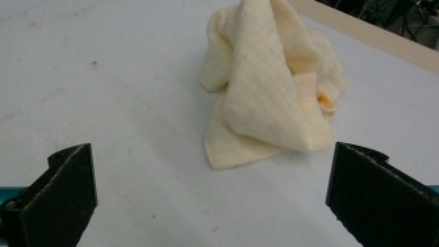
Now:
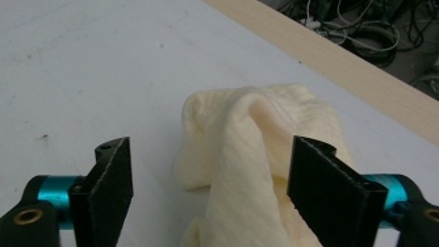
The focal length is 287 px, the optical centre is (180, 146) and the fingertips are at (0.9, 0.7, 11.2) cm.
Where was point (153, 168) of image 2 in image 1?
[183, 80]
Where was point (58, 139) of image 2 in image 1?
[105, 64]
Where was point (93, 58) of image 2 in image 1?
[128, 13]
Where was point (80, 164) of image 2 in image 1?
[125, 80]
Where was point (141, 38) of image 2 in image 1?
[166, 0]
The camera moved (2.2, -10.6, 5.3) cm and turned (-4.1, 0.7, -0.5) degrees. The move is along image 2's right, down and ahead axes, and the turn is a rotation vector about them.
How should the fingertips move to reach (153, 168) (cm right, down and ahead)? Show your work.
Match in image 1: (183, 80)
Lens distortion: small
With the camera's turn undone = (183, 80) rotated by (4.1, -0.7, 0.5) degrees = (180, 58)
Shift in y = 58 - 168 = -110 px
Pixels from centre = 58 - 146 = -88 px
Depth = (focal length × move down - pixels from centre × move ahead) / shift = (287 × (-10.6) - (-88) × 5.3) / (-110) = (-3042.2 - (-466.4)) / (-110) = -2575.8 / (-110) = 23.4 cm
Right of the camera = (x - centre x) × depth / focal length = (153 - 180) × 23.4 / 287 = -2.2 cm
Down from the camera = (y - centre y) × depth / focal length = (168 - 146) × 23.4 / 287 = 1.8 cm
From the fingertips = (right, down, depth) - fingertips = (-2.2, 1.8, 23.4) - (0.9, 0.7, 11.2) = (-3.1, 1.1, 12.2) cm
Between the fingers? no
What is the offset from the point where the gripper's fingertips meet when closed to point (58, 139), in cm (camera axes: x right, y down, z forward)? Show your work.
Match in image 1: (105, 64)
Lens distortion: small
With the camera's turn undone = (105, 64) rotated by (4.1, -0.7, 0.5) degrees = (100, 40)
Shift in y = 40 - 139 = -99 px
Pixels from centre = 40 - 146 = -106 px
Depth = (focal length × move down - pixels from centre × move ahead) / shift = (287 × (-10.6) - (-106) × 5.3) / (-99) = (-3042.2 - (-561.8)) / (-99) = -2480.4 / (-99) = 25.1 cm
Right of the camera = (x - centre x) × depth / focal length = (58 - 180) × 25.1 / 287 = -10.7 cm
Down from the camera = (y - centre y) × depth / focal length = (139 - 146) × 25.1 / 287 = -0.6 cm
From the fingertips = (right, down, depth) - fingertips = (-10.7, -0.6, 25.1) - (0.9, 0.7, 11.2) = (-11.6, -1.3, 13.9) cm
Between the fingers? no
